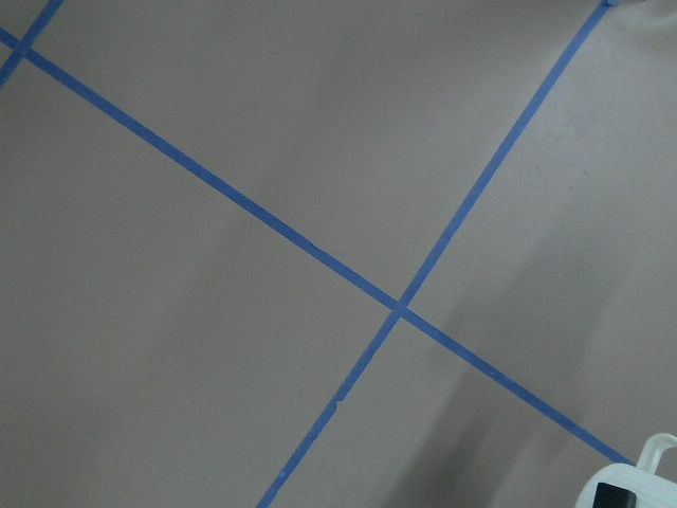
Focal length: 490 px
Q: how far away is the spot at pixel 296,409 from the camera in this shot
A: 44 centimetres
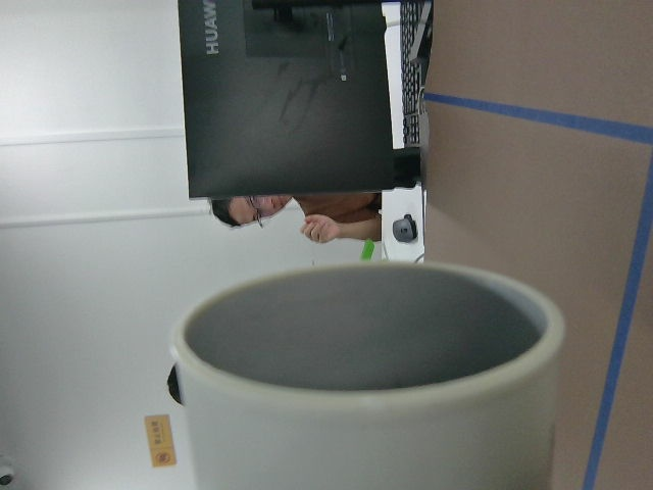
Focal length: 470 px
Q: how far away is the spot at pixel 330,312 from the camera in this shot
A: 14 centimetres
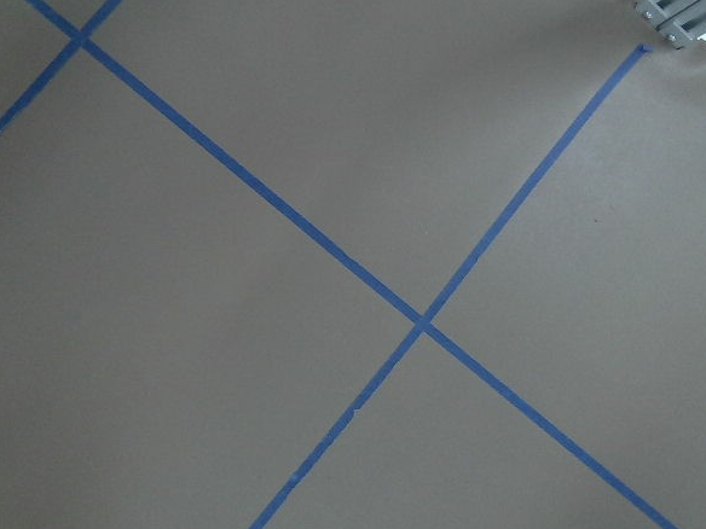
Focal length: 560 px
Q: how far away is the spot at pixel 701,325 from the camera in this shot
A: 56 centimetres
